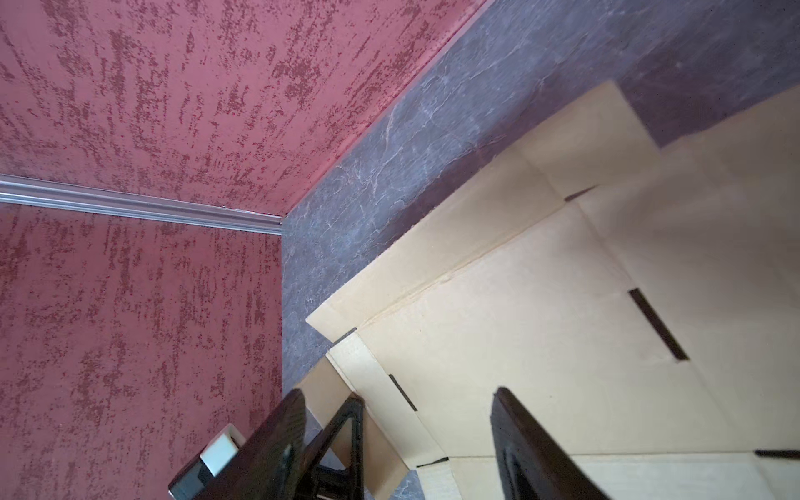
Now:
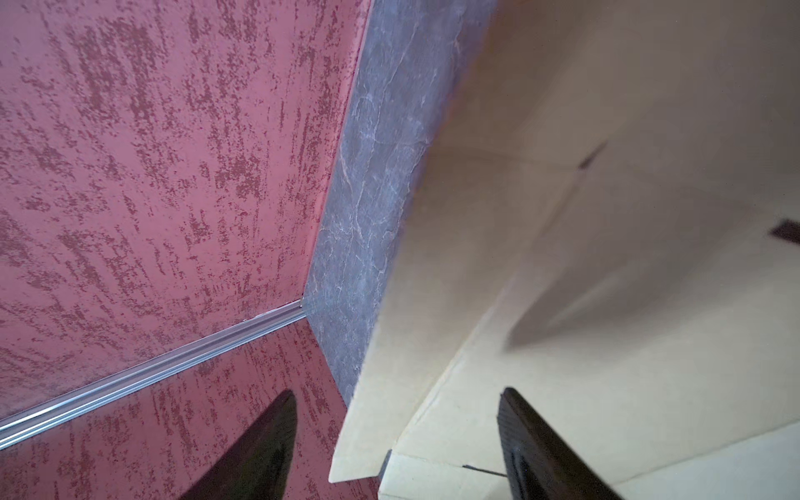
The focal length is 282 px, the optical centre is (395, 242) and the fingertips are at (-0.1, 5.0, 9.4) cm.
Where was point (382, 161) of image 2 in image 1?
[428, 140]
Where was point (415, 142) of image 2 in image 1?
[465, 140]
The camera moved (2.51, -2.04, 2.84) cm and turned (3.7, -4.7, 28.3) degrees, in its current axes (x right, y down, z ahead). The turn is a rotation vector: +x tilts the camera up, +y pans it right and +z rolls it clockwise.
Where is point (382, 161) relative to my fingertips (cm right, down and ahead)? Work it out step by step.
Match in image 1: (428, 140)
Lens distortion: small, but non-square pixels can throw off triangulation
Depth by eye ~ 30.3 cm
Right of the camera ~ -1.4 cm
Down from the camera ~ -8.2 cm
From the fingertips = (right, down, depth) - fingertips = (-1.4, -8.2, 30.3) - (-0.1, 5.0, 9.4) = (-1.3, -13.2, 20.9) cm
Between the fingers? no
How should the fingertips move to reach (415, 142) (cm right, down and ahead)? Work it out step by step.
Match in image 1: (465, 140)
Lens distortion: small, but non-square pixels can throw off triangulation
Depth by eye ~ 25.9 cm
Right of the camera ~ 1.8 cm
Down from the camera ~ -8.6 cm
From the fingertips = (right, down, depth) - fingertips = (1.8, -8.6, 25.9) - (-0.1, 5.0, 9.4) = (1.9, -13.6, 16.5) cm
Between the fingers? no
